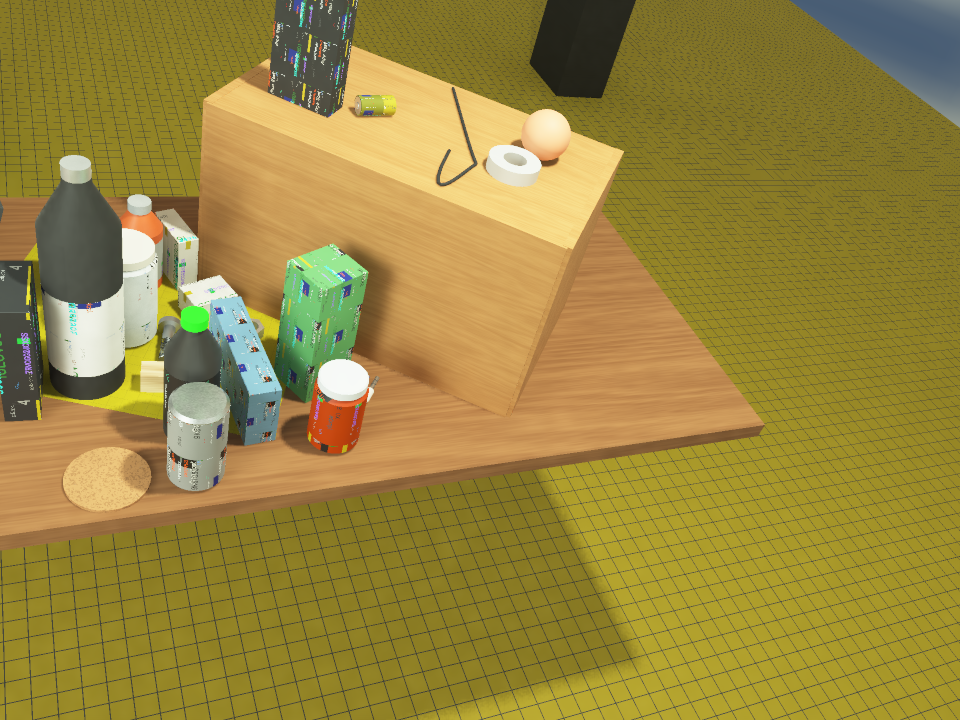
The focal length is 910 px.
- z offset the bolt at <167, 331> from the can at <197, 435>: 21.7 cm.
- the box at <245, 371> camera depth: 109.8 cm.
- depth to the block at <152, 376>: 114.1 cm.
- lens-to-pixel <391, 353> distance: 128.0 cm.
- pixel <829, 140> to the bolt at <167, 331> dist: 407.1 cm.
